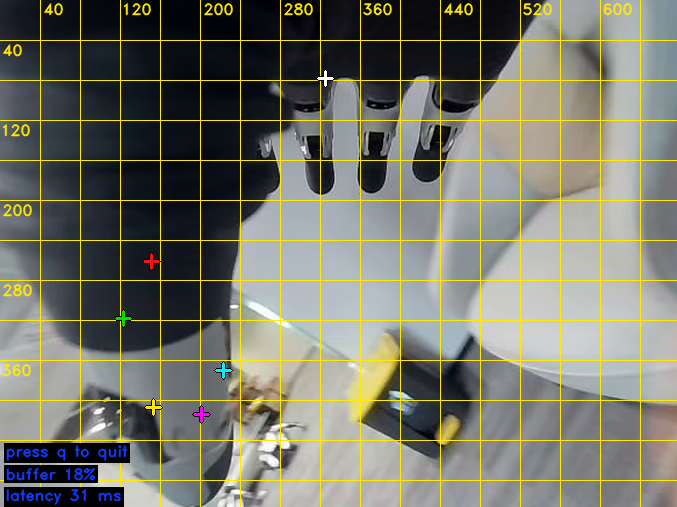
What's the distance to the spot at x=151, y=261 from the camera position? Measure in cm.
6.4
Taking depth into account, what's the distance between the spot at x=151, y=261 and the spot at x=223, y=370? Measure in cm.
5.5
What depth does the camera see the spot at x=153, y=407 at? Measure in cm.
9.1
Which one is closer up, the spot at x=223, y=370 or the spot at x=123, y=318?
spot at x=123, y=318
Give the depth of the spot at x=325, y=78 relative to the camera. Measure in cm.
8.1
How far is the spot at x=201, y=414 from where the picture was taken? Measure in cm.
15.5
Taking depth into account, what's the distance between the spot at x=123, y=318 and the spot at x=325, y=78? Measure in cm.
6.7
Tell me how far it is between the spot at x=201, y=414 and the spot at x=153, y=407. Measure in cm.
7.2
